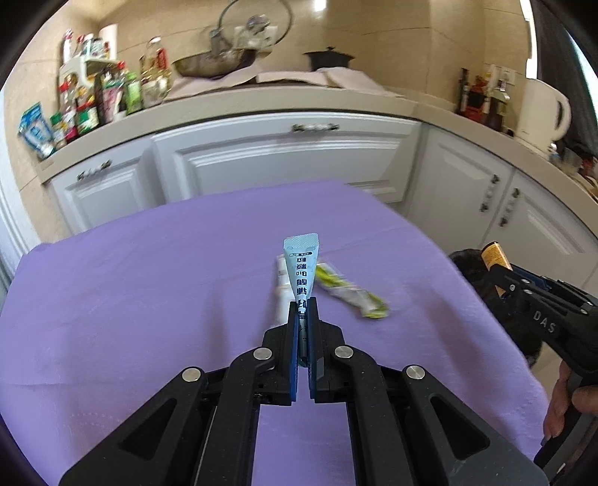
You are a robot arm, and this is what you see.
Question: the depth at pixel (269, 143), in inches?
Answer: 20.1 in

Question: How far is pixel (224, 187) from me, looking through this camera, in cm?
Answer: 53.9 cm

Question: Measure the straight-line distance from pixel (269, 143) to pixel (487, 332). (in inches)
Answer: 22.0 in

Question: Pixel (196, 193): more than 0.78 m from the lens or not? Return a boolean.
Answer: False

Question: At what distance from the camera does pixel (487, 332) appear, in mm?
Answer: 172 mm

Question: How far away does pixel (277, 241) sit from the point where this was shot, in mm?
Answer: 279 mm

